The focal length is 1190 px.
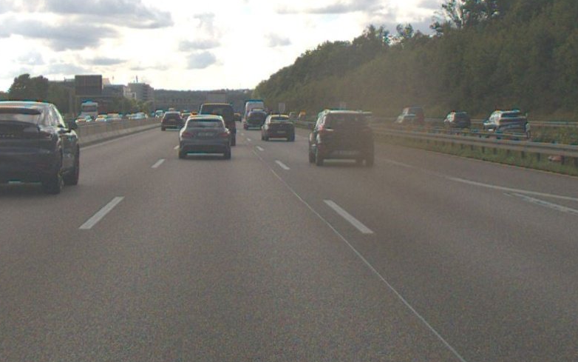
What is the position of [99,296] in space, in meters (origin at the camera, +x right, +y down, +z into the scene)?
(-1.58, 0.91, 9.92)

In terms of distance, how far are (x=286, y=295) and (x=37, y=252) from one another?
12.5 feet

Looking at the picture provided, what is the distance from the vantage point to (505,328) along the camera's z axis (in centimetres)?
878

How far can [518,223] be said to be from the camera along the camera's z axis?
17.3 meters

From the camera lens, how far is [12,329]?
8364mm

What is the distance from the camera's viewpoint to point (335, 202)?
68.0ft

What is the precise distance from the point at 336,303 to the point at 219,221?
723cm

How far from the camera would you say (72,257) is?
12359 mm

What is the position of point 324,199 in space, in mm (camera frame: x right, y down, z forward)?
(618, 311, 21427)

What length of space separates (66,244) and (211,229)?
100 inches

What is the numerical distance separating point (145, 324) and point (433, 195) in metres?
14.5

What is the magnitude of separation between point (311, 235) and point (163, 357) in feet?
26.1

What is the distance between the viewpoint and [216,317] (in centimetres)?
895

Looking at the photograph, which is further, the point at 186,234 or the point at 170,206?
the point at 170,206

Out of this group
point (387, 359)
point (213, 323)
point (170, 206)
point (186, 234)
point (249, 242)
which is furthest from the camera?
point (170, 206)

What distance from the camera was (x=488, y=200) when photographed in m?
21.6

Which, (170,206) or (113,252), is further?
(170,206)

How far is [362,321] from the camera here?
8907 mm

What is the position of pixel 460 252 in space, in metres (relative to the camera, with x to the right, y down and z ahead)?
(1.93, 0.76, 13.53)

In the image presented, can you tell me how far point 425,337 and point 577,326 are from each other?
1.25 meters

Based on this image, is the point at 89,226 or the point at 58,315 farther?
the point at 89,226

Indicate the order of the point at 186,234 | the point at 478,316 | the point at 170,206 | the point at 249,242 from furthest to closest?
the point at 170,206, the point at 186,234, the point at 249,242, the point at 478,316

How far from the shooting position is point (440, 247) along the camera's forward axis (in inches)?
551
